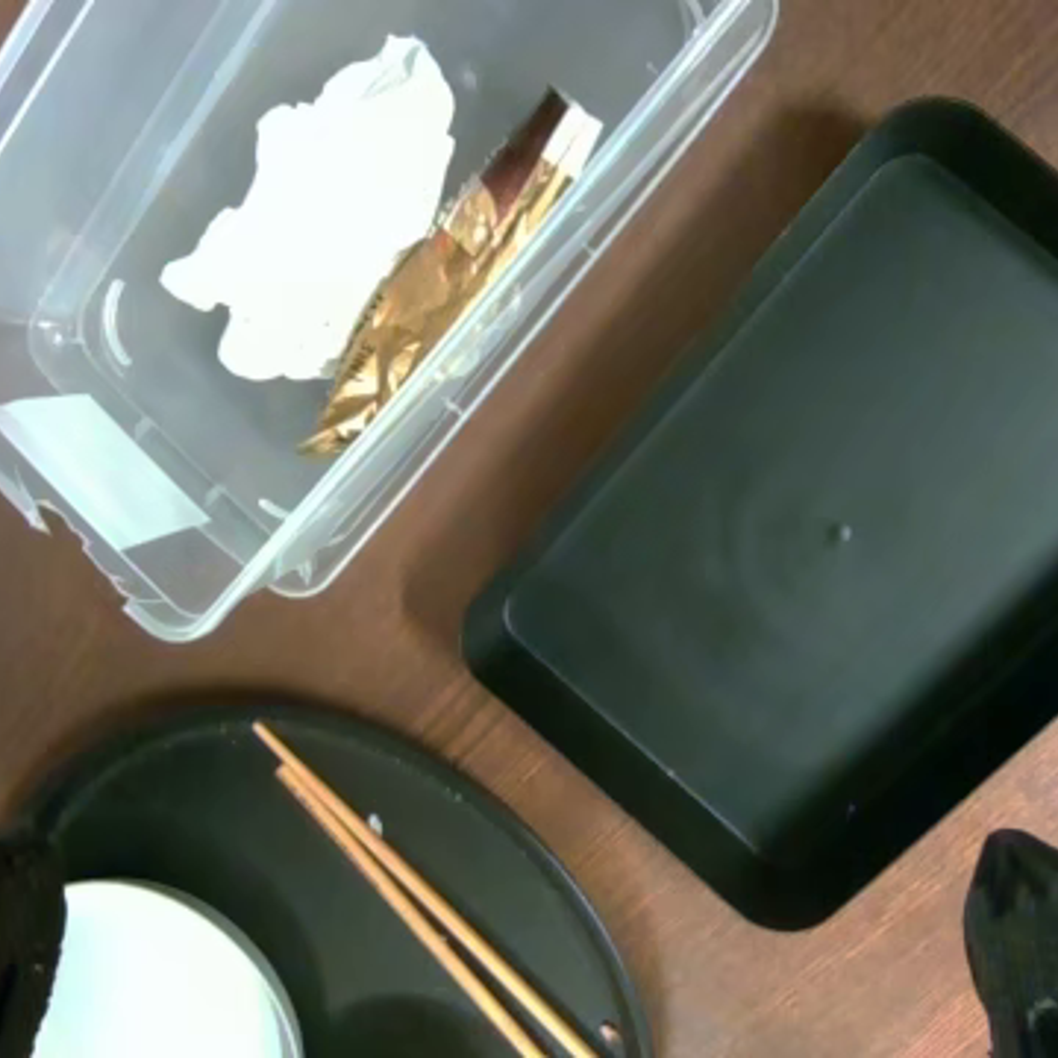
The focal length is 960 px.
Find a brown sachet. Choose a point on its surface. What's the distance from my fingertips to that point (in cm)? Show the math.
Where the fingertips would meet: at (506, 875), depth: about 9.5 cm
Brown sachet: at (448, 268), depth: about 37.3 cm
Ahead = object depth - fingertip depth = 37.3 - 9.5 = 27.8 cm
Right of the fingertips: about -2.4 cm
Down from the fingertips: about -13.5 cm
Straight-line distance = sqrt(ahead^2 + right^2 + down^2) = sqrt(27.8^2 + (-2.4)^2 + (-13.5)^2) = 31.0 cm
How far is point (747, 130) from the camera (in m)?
0.37
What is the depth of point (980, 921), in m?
0.09
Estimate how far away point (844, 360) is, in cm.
37.3
